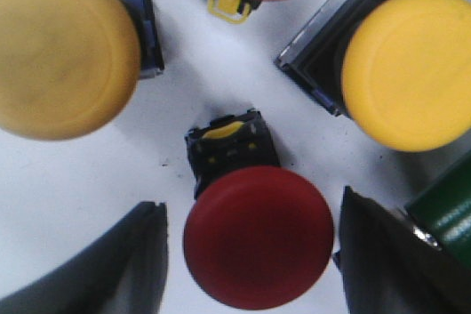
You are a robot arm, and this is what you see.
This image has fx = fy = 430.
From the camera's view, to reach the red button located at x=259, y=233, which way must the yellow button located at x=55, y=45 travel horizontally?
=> right
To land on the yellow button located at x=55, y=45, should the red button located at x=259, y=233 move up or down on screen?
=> up
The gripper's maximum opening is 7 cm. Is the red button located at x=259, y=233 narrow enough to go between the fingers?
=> yes
